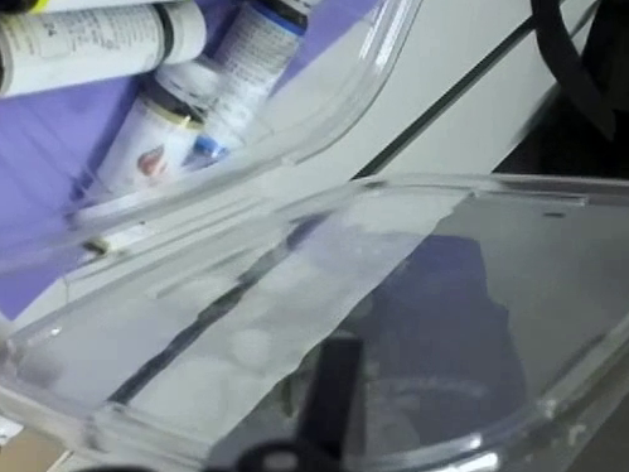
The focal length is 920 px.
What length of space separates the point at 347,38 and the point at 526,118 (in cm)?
34.0

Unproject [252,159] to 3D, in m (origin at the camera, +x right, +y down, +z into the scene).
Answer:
(-0.027, -0.034, 0.429)

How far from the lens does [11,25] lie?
0.252m

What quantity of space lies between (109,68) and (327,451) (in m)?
0.185

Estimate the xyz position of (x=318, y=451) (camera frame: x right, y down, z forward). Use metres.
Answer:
(0.001, 0.028, 0.119)

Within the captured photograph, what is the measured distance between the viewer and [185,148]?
1.106 feet

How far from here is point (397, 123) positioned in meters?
0.532

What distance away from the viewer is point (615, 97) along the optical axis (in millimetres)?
671

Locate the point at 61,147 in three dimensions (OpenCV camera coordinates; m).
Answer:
(-0.082, -0.029, 0.323)

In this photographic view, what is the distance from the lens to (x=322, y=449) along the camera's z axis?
0.124 meters

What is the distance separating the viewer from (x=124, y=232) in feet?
1.253

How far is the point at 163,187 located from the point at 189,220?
0.255ft

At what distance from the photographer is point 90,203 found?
34.1 centimetres

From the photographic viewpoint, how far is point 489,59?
1.950ft

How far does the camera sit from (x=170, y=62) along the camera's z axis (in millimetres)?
303
